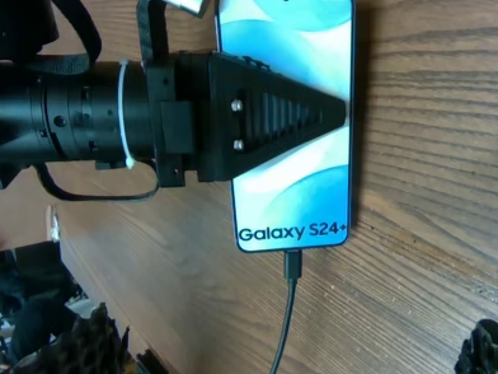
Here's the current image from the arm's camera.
the phone separation from fingertips: 18 cm
